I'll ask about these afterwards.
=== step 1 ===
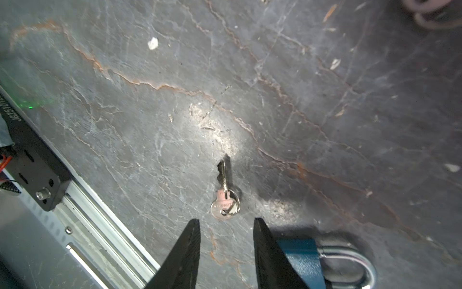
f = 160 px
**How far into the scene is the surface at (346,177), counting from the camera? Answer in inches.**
3.6 inches.

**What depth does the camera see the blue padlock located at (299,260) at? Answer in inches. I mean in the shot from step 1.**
3.9 inches.

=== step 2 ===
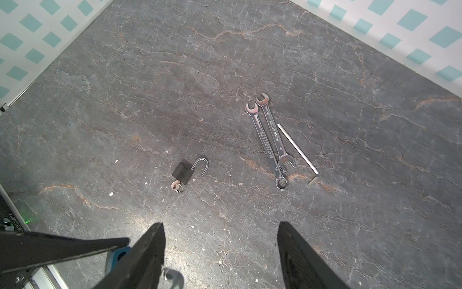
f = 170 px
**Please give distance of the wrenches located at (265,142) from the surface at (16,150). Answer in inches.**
21.2 inches.

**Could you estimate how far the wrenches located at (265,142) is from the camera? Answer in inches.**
13.1 inches.

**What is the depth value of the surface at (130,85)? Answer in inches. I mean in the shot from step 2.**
14.8 inches.

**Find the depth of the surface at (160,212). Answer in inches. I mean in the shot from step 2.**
12.7 inches.

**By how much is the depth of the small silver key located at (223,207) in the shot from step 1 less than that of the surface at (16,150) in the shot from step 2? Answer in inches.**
9.5 inches.

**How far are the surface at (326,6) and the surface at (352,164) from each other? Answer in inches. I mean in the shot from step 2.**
13.3 inches.

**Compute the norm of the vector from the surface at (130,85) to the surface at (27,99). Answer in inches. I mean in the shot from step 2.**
10.3 inches.

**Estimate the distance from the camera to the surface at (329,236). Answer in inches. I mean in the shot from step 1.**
4.0 inches.

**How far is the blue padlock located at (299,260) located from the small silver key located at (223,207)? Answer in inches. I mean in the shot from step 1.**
2.2 inches.

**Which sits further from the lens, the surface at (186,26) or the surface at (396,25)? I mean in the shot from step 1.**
The surface at (186,26).

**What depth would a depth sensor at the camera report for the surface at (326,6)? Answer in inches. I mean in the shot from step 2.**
15.7 inches.

